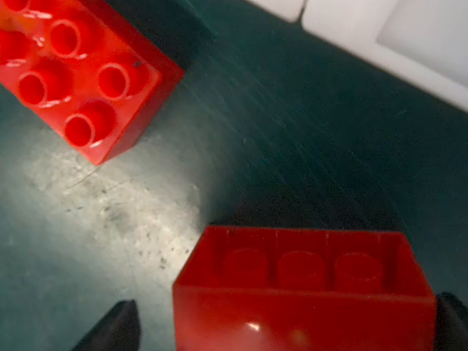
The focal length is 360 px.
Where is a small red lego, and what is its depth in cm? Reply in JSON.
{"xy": [324, 301], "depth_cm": 8.3}
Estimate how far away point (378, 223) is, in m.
0.115
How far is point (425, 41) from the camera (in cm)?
7.6
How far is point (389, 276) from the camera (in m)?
0.098
